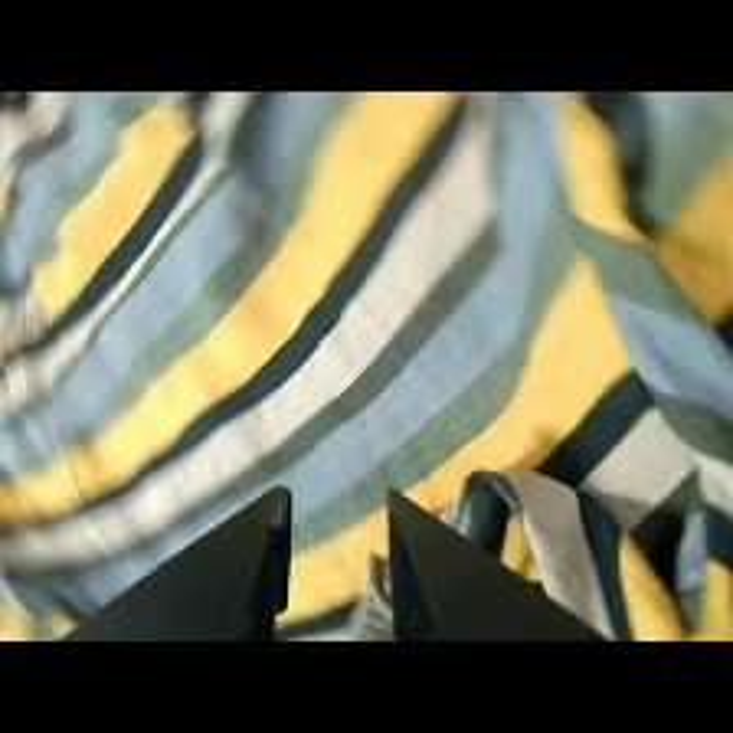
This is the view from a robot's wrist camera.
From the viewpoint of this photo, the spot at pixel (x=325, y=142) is 0.31 metres away.
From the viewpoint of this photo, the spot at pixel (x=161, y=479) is 0.43 metres away.
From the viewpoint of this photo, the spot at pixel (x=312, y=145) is 0.31 metres away.
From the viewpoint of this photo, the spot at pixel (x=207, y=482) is 0.40 metres away.
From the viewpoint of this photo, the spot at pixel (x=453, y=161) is 0.27 metres away.
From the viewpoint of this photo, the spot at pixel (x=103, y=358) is 0.43 metres away.
